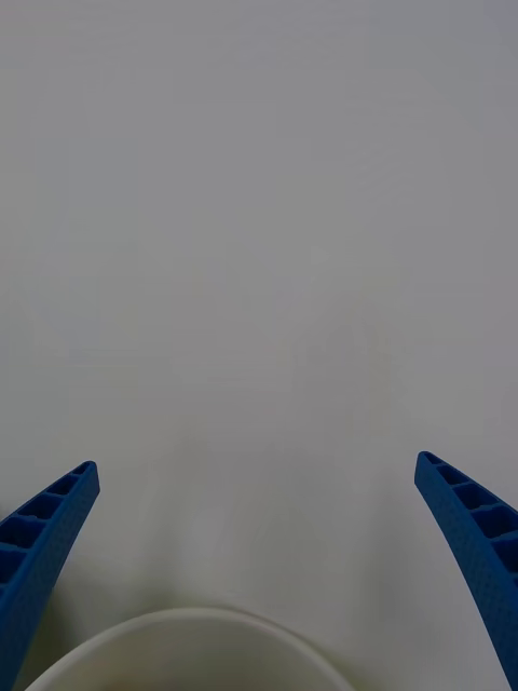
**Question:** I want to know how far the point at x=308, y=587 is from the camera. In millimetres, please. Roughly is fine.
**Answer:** ~229 mm

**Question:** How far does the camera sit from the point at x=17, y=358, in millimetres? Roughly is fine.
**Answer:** ~250 mm

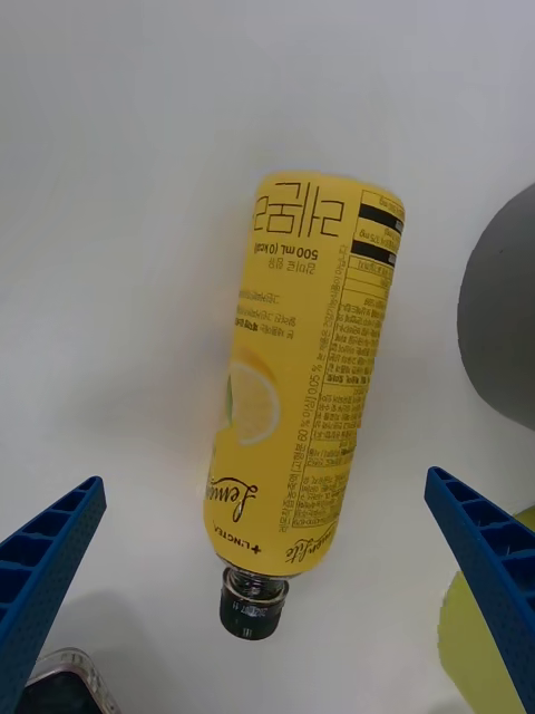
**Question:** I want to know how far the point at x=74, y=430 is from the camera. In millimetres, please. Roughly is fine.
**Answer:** ~203 mm

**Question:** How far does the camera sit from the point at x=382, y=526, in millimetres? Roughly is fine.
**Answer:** ~270 mm

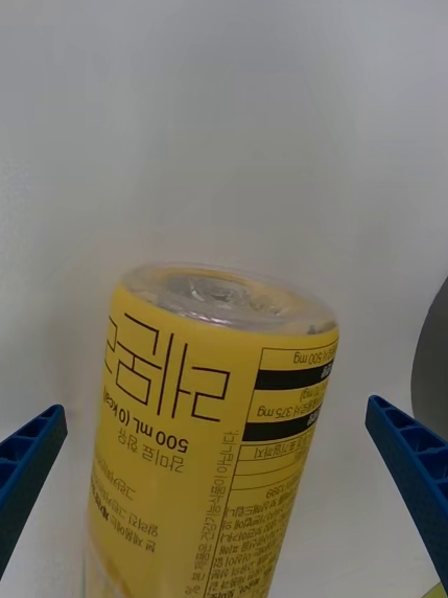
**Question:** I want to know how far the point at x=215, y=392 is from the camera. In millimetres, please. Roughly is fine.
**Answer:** ~89 mm

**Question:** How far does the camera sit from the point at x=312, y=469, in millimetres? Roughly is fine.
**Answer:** ~191 mm

